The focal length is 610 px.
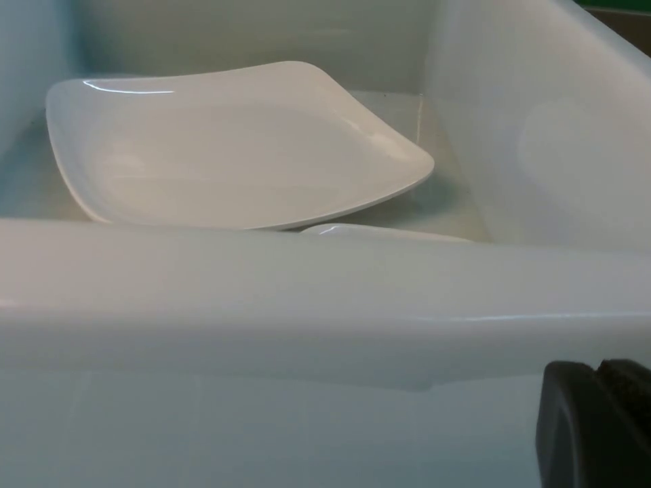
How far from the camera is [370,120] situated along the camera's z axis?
512mm

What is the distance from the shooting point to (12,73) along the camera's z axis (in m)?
0.46

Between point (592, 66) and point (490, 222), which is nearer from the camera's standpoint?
point (592, 66)

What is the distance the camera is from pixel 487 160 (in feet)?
1.37

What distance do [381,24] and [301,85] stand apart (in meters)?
0.10

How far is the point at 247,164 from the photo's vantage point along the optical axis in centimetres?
45.1

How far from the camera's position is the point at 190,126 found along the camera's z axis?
49.5 cm

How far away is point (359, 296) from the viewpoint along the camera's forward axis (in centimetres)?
12.5

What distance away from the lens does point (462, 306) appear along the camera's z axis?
12.6 centimetres

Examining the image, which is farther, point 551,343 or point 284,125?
point 284,125

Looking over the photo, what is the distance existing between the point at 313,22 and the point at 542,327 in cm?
49.7

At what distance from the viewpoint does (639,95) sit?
254 millimetres

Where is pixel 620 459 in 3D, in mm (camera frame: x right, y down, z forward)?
(41, 30, 84)

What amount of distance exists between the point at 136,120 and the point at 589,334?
434 mm

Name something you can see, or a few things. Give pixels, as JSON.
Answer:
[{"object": "dish", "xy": [386, 232]}]

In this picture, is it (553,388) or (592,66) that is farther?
(592,66)

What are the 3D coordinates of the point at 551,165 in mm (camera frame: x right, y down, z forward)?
(121, -42, 323)

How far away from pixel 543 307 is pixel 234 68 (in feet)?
1.70
